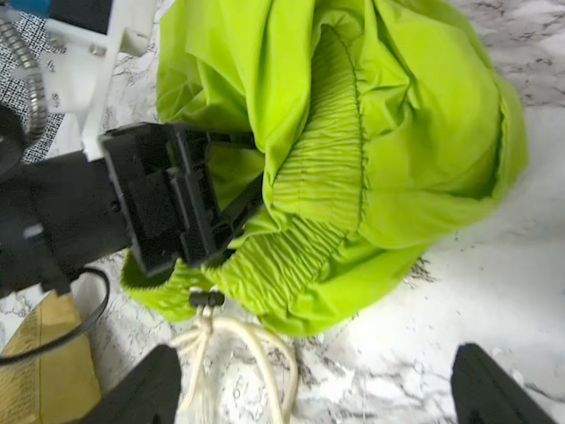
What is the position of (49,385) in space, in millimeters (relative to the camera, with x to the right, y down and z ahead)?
(-166, 114, 291)

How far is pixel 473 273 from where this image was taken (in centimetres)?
18.0

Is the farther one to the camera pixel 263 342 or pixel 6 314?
pixel 6 314

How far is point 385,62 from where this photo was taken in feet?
0.424

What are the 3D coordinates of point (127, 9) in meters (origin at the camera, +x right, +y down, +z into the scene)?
(-0.078, -0.097, 0.179)

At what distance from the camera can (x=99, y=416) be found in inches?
3.04

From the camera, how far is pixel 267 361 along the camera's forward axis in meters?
0.222

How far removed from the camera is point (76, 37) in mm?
173

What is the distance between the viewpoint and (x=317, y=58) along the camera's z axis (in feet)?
0.469

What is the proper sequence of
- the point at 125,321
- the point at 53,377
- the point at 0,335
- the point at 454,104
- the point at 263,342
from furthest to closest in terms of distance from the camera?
the point at 0,335
the point at 125,321
the point at 53,377
the point at 263,342
the point at 454,104

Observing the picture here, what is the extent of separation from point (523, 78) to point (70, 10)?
240 millimetres

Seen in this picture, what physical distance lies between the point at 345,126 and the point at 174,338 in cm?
21.5

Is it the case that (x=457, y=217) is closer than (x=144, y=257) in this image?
Yes

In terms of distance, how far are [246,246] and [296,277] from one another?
0.029 meters

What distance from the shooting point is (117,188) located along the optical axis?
17.2cm

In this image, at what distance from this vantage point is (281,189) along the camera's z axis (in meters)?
0.145

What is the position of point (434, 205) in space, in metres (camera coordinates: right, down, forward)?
(0.062, -0.003, 0.138)

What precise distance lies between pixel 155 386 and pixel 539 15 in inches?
9.89

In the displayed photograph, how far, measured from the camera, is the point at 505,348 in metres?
0.166

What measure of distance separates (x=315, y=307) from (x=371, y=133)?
0.091 m

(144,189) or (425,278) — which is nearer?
(144,189)

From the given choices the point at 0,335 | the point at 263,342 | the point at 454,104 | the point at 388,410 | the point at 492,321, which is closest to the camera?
the point at 454,104
